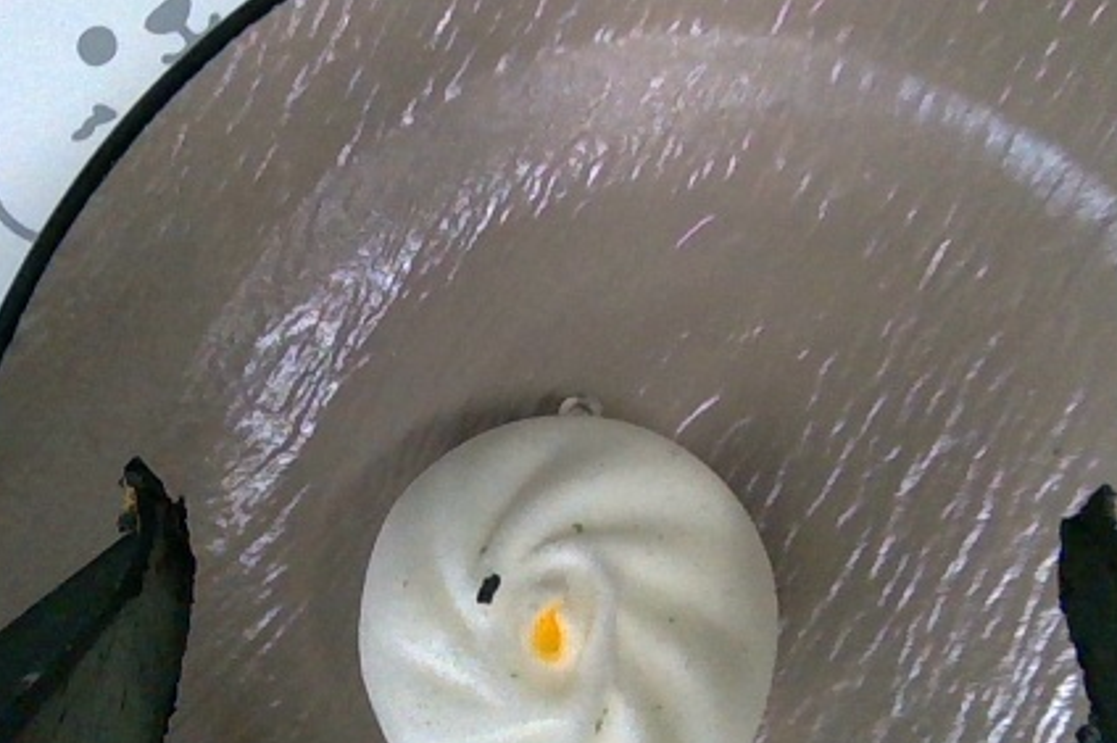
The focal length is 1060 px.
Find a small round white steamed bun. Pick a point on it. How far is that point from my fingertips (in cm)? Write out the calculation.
Where the fingertips would meet: pixel (610, 550), depth ≈ 10.2 cm
Small round white steamed bun: pixel (567, 602), depth ≈ 12.8 cm
Forward = object depth − fingertip depth = 12.8 − 10.2 = 2.6 cm
Right of the fingertips ≈ -0.3 cm
Down from the fingertips ≈ 1.2 cm
Total distance = √(forward² + right² + down²) = √(2.6² + (-0.3)² + 1.2²) = 2.9 cm
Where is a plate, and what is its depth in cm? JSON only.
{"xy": [920, 188], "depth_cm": 15.9}
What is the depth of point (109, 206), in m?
0.16
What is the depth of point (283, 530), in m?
0.17
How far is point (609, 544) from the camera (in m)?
0.13
